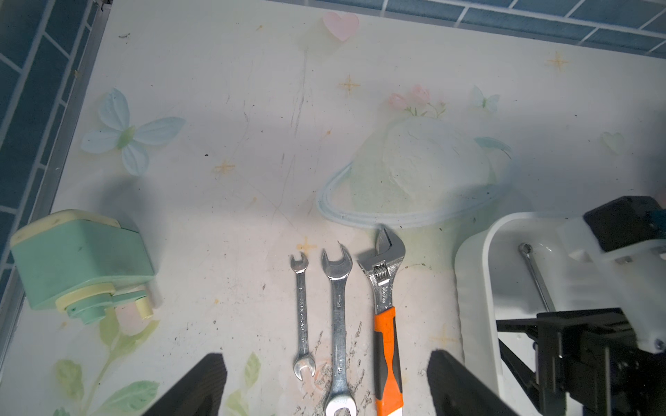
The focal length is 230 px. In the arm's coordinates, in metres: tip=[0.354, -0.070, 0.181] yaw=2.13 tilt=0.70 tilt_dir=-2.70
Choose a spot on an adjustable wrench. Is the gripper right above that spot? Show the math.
Adjustable wrench: at (385, 324)
Spot straight below the gripper: (310, 306)
Offset right in the image ≈ 0.081 m
Offset up in the image ≈ -0.016 m
Image right, in the arm's axes = (cos(yaw), sin(yaw)) = (cos(2.13), sin(2.13)) = (-0.531, 0.848)
Image up, in the arm's axes = (-sin(yaw), cos(yaw)) = (-0.848, -0.531)
Move = offset right · image right + offset up · image up = 0.081 · (-0.531, 0.848) + (-0.016) · (-0.848, -0.531) = (-0.029, 0.077) m
New position = tip + move = (0.354, -0.070) + (-0.029, 0.077) = (0.325, 0.007) m
Distance to move = √((-0.029)² + 0.077²) = 0.082 m
Lined up (within 0.02 m)? 0.082 ≥ 0.02, so no
